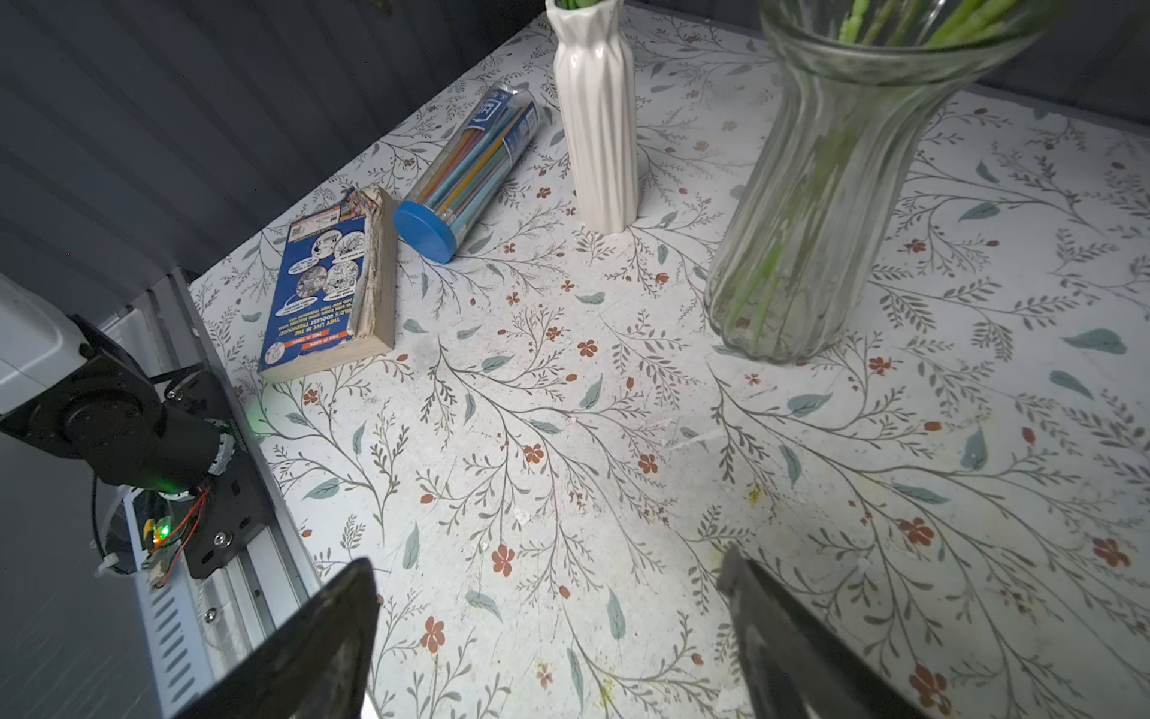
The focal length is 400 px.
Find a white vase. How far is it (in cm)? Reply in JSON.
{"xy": [593, 53], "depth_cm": 27.3}
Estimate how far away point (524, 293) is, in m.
0.395
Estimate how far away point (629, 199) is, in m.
0.375
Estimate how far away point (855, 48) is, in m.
0.137
